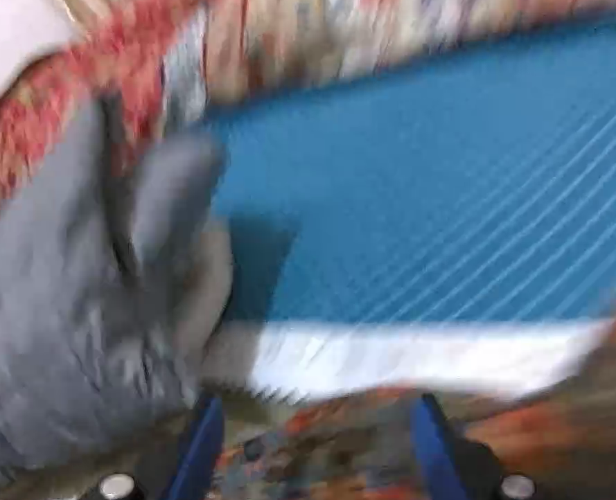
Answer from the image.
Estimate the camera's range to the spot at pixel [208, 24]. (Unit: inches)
It's roughly 21.4 in from the lens.
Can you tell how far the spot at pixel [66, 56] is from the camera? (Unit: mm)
Looks like 998 mm.
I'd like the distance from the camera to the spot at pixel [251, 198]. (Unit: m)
Its depth is about 0.414 m.
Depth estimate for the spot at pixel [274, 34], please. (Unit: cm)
The camera is 46.3 cm from the spot at pixel [274, 34].
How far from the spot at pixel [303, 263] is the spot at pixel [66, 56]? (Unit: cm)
approx 113.3 cm
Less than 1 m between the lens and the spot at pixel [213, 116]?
Yes
